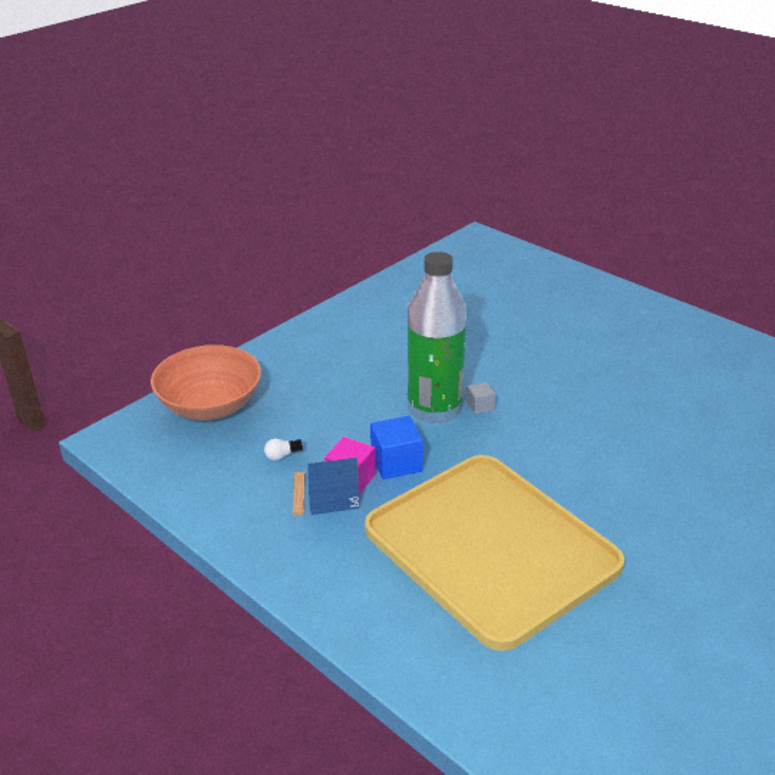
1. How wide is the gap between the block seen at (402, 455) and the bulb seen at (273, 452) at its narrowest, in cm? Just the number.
7
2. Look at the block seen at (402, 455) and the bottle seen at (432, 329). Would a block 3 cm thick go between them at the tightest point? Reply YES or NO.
YES
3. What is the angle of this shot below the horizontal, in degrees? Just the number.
36
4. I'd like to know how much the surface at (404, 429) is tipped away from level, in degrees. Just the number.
0
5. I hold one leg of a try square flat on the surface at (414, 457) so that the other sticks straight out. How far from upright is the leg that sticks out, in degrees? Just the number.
90
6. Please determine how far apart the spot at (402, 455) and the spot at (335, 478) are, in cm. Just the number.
9
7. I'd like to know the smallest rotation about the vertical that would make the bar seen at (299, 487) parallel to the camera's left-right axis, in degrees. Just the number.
87
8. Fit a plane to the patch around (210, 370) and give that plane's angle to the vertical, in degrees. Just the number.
41
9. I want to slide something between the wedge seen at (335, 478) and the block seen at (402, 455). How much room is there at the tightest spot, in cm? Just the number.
4
